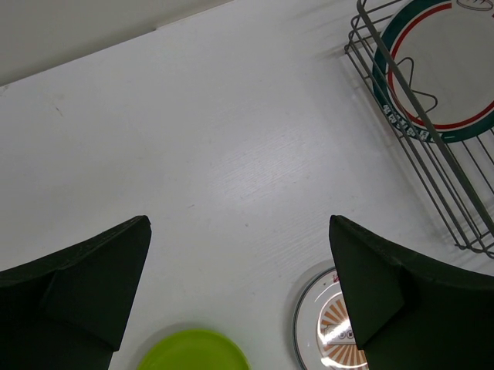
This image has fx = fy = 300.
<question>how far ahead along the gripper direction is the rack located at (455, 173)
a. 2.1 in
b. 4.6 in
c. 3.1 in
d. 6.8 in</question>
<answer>d</answer>
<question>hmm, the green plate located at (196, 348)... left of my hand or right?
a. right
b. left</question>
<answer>b</answer>
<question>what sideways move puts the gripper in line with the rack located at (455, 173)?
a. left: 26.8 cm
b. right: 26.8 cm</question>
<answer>b</answer>
